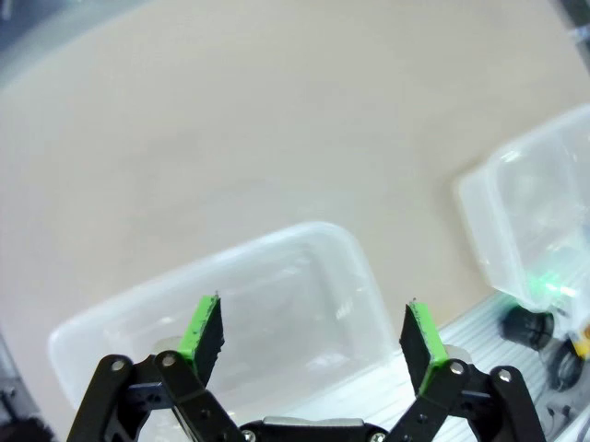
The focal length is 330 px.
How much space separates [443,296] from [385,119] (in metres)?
0.25

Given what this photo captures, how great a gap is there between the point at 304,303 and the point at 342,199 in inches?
5.22

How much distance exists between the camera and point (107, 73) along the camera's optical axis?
36.7 centimetres

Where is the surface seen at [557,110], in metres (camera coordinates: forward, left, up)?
(0.450, -0.481, 0.211)

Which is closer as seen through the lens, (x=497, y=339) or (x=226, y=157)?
(x=226, y=157)

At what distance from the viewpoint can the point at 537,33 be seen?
17.80 inches

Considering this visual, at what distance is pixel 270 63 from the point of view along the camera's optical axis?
1.284 feet

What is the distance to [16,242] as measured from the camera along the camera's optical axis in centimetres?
34.6

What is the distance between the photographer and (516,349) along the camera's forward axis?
587 millimetres

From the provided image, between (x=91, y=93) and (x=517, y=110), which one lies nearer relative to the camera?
(x=91, y=93)

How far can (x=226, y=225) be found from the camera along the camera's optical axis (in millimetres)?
382

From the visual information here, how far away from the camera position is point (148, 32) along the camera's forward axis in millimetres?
374

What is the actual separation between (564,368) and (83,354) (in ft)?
3.29

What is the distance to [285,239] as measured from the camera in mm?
390

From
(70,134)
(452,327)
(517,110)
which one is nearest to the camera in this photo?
(70,134)

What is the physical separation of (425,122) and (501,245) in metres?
0.19

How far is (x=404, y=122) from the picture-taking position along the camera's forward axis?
0.41 meters

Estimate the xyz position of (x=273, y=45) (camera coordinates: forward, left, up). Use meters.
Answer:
(0.392, 0.028, 0.235)

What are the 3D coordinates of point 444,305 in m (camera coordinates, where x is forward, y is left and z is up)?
(0.413, -0.203, -0.108)

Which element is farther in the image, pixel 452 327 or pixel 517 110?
pixel 452 327

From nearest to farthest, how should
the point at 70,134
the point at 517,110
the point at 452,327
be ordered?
1. the point at 70,134
2. the point at 517,110
3. the point at 452,327

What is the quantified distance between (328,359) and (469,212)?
272mm

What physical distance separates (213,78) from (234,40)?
6.2 centimetres
